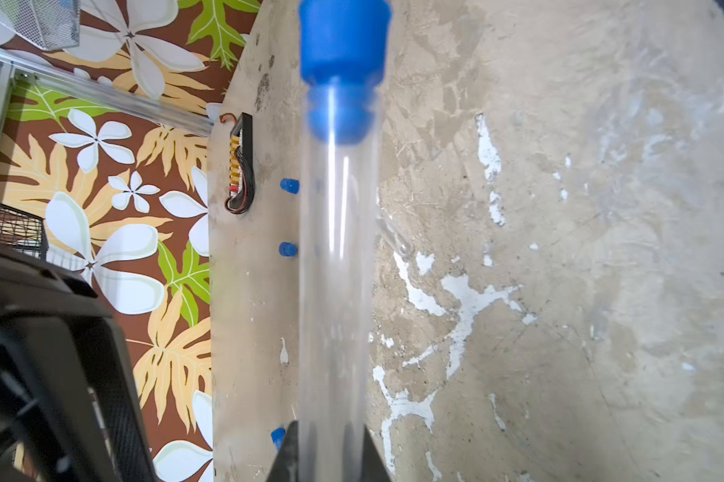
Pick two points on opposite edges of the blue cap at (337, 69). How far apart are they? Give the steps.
Actual span ≈ 1.4 cm
Edges: (300, 69), (384, 69)
Apparent span = 384 − 300 = 84 px
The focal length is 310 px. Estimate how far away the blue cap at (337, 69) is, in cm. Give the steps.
Depth = focal length × actual span / apparent span = 310 × 1.4 / 84 = 5.2 cm
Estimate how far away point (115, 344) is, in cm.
11.2
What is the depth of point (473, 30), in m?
0.201
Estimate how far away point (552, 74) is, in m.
0.162
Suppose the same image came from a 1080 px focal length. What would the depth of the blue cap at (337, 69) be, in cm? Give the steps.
Depth = focal length × actual span / apparent span = 1080 × 1.4 / 84 = 18.0 cm
